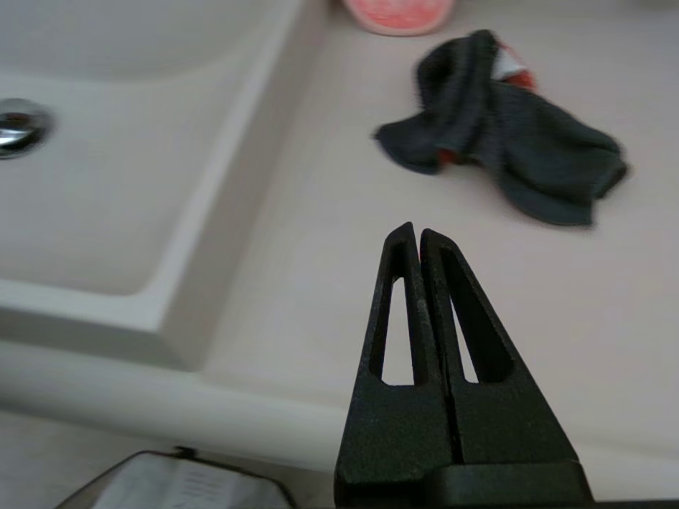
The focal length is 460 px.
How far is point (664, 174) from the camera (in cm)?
34.1
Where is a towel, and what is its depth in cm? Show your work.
Location: (502, 136)
Edge pixels: (415, 78), (597, 200)
Size in the image = √((597 - 415)² + (200 - 78)²) = 219 px
Real size ≈ 16.7 cm
Distance from the camera = focal length · real size / size in the image = 460 · 16.7 / 219 = 35.1 cm
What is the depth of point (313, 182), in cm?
34.8
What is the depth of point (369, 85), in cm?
39.7
